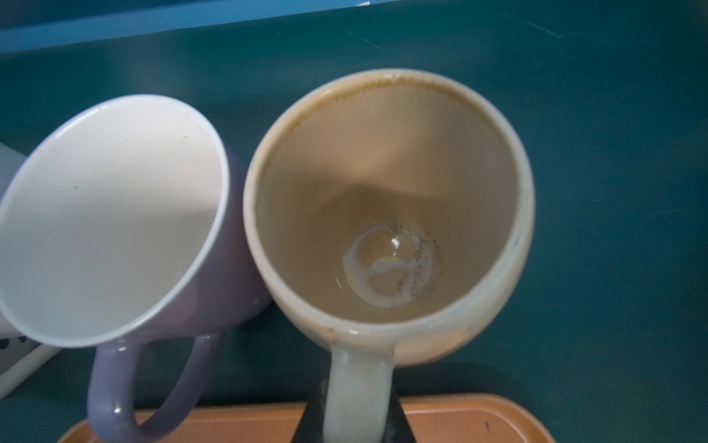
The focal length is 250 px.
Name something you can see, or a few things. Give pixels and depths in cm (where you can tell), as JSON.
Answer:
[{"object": "round cream ceramic mug", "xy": [387, 192]}, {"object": "lilac ceramic mug", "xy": [226, 268], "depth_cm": 8.9}]

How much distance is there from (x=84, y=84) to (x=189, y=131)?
230 mm

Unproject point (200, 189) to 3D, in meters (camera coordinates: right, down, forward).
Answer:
(-0.079, -0.025, 0.132)

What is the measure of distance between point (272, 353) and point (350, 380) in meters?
0.099

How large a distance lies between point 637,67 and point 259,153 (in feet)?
0.927

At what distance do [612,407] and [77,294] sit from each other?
256 millimetres

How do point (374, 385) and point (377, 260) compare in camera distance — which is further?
point (377, 260)

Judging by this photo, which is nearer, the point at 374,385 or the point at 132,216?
the point at 374,385

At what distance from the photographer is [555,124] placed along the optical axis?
0.178 meters

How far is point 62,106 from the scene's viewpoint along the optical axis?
0.219 meters

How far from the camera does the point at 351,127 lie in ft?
0.298

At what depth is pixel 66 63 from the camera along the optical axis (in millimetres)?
233

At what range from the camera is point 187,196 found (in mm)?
132

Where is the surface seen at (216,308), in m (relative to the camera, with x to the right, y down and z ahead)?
(-0.052, 0.025, 0.096)

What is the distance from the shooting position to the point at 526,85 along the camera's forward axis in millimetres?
188

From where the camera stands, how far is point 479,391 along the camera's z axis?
13.6cm

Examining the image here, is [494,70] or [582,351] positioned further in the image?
[494,70]

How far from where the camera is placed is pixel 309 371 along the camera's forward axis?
14.5cm
